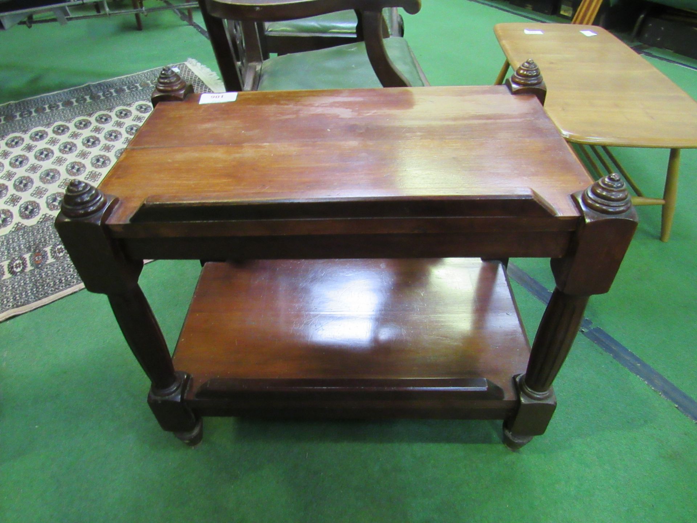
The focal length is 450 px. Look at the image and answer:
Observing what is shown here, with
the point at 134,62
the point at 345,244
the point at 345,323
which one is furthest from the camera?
the point at 134,62

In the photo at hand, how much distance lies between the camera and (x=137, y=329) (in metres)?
0.74

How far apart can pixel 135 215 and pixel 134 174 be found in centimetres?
15

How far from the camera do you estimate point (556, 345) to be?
73 centimetres

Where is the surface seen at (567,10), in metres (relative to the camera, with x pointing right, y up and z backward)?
(1.50, 1.71, -3.07)

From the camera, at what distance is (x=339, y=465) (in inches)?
36.9

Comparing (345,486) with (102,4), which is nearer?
(345,486)

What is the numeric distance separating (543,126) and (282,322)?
2.14 feet

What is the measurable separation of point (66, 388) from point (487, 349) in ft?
3.24

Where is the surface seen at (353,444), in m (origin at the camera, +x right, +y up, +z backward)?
(0.01, -0.39, -0.97)

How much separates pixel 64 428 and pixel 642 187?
1959 mm

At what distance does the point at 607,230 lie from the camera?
1.86ft

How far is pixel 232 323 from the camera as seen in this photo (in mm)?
1008

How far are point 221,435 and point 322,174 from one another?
64cm

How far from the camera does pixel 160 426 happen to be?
968 millimetres

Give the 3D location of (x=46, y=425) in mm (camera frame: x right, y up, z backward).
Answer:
(-683, -370, -1017)

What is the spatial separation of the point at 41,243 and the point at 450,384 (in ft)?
4.48

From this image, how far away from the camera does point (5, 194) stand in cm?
163

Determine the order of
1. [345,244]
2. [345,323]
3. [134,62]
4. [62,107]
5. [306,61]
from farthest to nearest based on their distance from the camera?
[134,62] > [62,107] > [306,61] > [345,323] > [345,244]

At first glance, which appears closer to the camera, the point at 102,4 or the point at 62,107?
the point at 62,107

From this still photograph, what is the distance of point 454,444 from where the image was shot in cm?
96

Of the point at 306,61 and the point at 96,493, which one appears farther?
the point at 306,61

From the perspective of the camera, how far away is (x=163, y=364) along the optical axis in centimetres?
81
